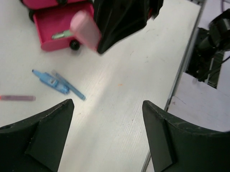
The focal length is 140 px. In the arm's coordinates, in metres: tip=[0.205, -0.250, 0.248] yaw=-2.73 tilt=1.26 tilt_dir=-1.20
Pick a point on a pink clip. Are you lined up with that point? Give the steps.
Pink clip: pixel (85, 29)
Where the gripper would land if lowered vertically: (99, 126)
Error right in the picture ≈ -0.027 m
Error up in the picture ≈ 0.074 m
Picture right, in the arm's axes = (cos(yaw), sin(yaw)) = (cos(-2.73), sin(-2.73)) = (-0.916, -0.400)
Picture up, in the arm's axes = (-sin(yaw), cos(yaw)) = (0.400, -0.916)
Move = error right × picture right + error up × picture up = -0.027 × (-0.916, -0.400) + 0.074 × (0.400, -0.916) = (0.054, -0.057) m
Target = tip + move = (0.205, -0.250) + (0.054, -0.057) = (0.259, -0.307) m
Distance to move = √(0.054² + (-0.057)²) = 0.079 m
Lined up (within 0.02 m)? 0.079 ≥ 0.02, so no
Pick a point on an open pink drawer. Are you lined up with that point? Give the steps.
Open pink drawer: pixel (54, 21)
Where the gripper would land if lowered vertically: (99, 126)
Error right in the picture ≈ -0.154 m
Error up in the picture ≈ 0.306 m
Picture right, in the arm's axes = (cos(yaw), sin(yaw)) = (cos(-2.73), sin(-2.73)) = (-0.916, -0.400)
Picture up, in the arm's axes = (-sin(yaw), cos(yaw)) = (0.400, -0.916)
Move = error right × picture right + error up × picture up = -0.154 × (-0.916, -0.400) + 0.306 × (0.400, -0.916) = (0.263, -0.219) m
Target = tip + move = (0.205, -0.250) + (0.263, -0.219) = (0.468, -0.469) m
Distance to move = √(0.263² + (-0.219)²) = 0.342 m
Lined up (within 0.02 m)? 0.342 ≥ 0.02, so no
